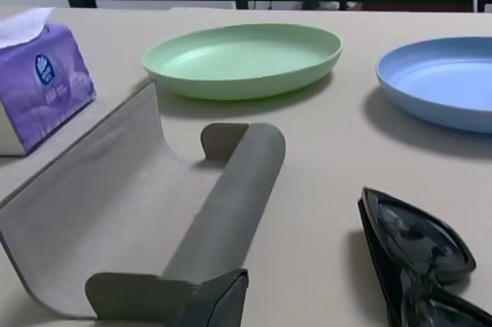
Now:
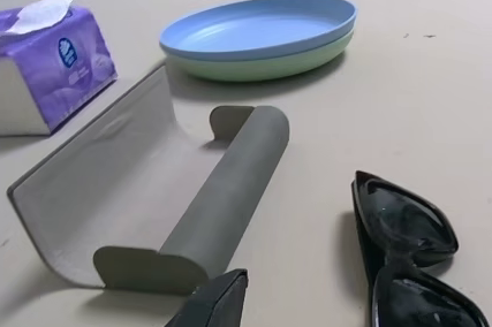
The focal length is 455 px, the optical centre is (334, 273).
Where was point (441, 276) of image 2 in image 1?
[464, 296]
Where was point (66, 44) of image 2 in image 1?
[43, 61]
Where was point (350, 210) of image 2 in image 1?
[358, 228]
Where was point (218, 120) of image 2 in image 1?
[209, 138]
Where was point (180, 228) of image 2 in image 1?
[182, 251]
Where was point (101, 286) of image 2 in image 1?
[93, 316]
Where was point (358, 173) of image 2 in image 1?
[366, 190]
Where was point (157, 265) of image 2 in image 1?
[158, 291]
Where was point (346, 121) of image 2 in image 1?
[341, 139]
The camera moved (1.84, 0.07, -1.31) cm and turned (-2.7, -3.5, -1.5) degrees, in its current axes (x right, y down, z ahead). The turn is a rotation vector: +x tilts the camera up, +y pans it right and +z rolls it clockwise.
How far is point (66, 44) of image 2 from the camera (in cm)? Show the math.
Same point in image 1: (43, 61)
Lens distortion: small
With the camera's turn undone = (43, 61) rotated by (2.7, 3.5, 1.5) degrees = (80, 35)
Disparity in x = 80 - 66 = 14 px
Pixels from centre = 80 - 334 = -254 px
Depth = (focal length × move right - pixels from centre × move ahead) / disparity = (455 × 1.84 - (-254) × (-1.31)) / 14 = (837.2 - 332.74) / 14 = 504.46 / 14 = 36.0 cm
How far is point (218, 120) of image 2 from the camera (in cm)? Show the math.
Same point in image 1: (209, 138)
Lens distortion: small
With the camera's turn undone = (209, 138) rotated by (2.7, 3.5, 1.5) degrees = (241, 114)
Disparity in x = 241 - 218 = 23 px
Pixels from centre = 241 - 334 = -93 px
Depth = (focal length × move right - pixels from centre × move ahead) / disparity = (455 × 1.84 - (-93) × (-1.31)) / 23 = (837.2 - 121.83) / 23 = 715.37 / 23 = 31.1 cm
